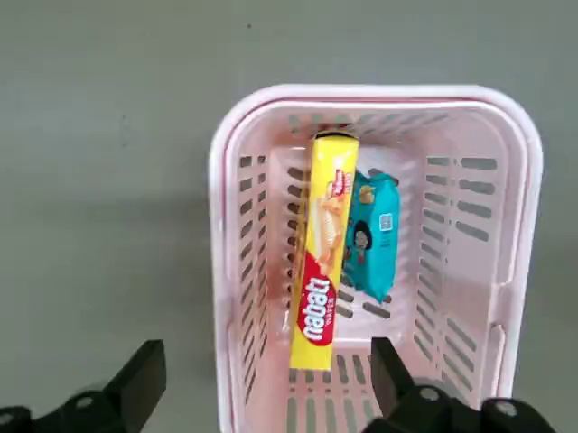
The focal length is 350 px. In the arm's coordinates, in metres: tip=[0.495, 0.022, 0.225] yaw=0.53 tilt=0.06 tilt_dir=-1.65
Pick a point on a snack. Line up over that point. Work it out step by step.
Snack: at (318, 272)
Going straight down, the gripper lands at: (289, 236)
Gap right in the image ≈ 0.026 m
Gap up in the image ≈ -0.008 m
Image right, in the arm's axes = (cos(yaw), sin(yaw)) = (cos(0.53), sin(0.53)) = (0.863, 0.506)
Image up, in the arm's axes = (-sin(yaw), cos(yaw)) = (-0.506, 0.863)
Move = gap right × image right + gap up × image up = 0.026 × (0.863, 0.506) + (-0.008) × (-0.506, 0.863) = (0.026, 0.006) m
Target = tip + move = (0.495, 0.022) + (0.026, 0.006) = (0.521, 0.028) m
Distance to move = √(0.026² + 0.006²) = 0.027 m
Already lined up (within 0.02 m)? 0.027 ≥ 0.02, so no
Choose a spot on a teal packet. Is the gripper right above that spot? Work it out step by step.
Teal packet: at (370, 256)
Going straight down, the gripper lands at: (289, 236)
Gap right in the image ≈ 0.077 m
Gap up in the image ≈ -0.008 m
Image right, in the arm's axes = (cos(yaw), sin(yaw)) = (cos(0.53), sin(0.53)) = (0.863, 0.506)
Image up, in the arm's axes = (-sin(yaw), cos(yaw)) = (-0.506, 0.863)
Move = gap right × image right + gap up × image up = 0.077 × (0.863, 0.506) + (-0.008) × (-0.506, 0.863) = (0.070, 0.032) m
Target = tip + move = (0.495, 0.022) + (0.070, 0.032) = (0.565, 0.054) m
Distance to move = √(0.070² + 0.032²) = 0.077 m
Lined up (within 0.02 m)? 0.077 ≥ 0.02, so no
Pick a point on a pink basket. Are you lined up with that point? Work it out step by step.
Pink basket: at (461, 146)
Going straight down, the gripper lands at: (289, 236)
Gap right in the image ≈ 0.135 m
Gap up in the image ≈ 0.089 m
Image right, in the arm's axes = (cos(yaw), sin(yaw)) = (cos(0.53), sin(0.53)) = (0.863, 0.506)
Image up, in the arm's axes = (-sin(yaw), cos(yaw)) = (-0.506, 0.863)
Move = gap right × image right + gap up × image up = 0.135 × (0.863, 0.506) + 0.089 × (-0.506, 0.863) = (0.071, 0.145) m
Target = tip + move = (0.495, 0.022) + (0.071, 0.145) = (0.566, 0.167) m
Distance to move = √(0.071² + 0.145²) = 0.161 m
Lined up (within 0.02 m)? 0.161 ≥ 0.02, so no
